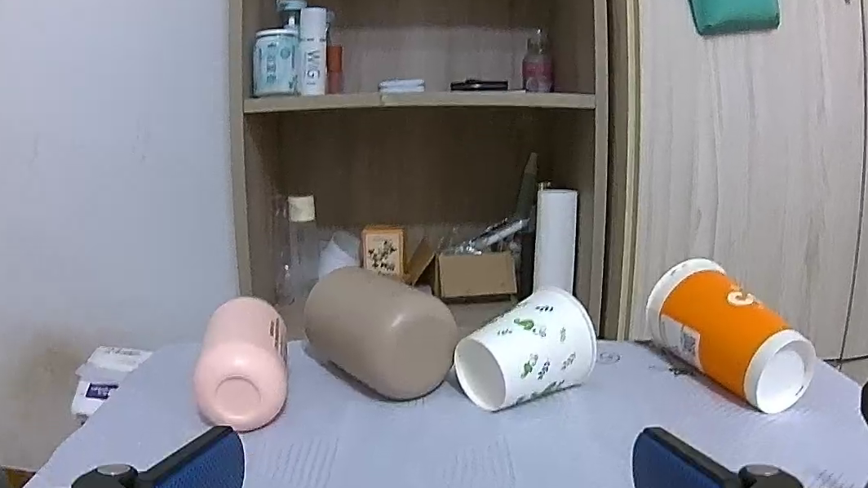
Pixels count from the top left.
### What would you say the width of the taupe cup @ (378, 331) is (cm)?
~7.6 centimeters.

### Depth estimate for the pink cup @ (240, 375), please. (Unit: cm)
~34.5 centimeters.

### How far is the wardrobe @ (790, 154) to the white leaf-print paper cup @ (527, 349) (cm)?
~57.3 centimeters.

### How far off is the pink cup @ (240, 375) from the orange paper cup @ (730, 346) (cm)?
~32.8 centimeters.

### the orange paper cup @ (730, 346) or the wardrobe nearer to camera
The orange paper cup.

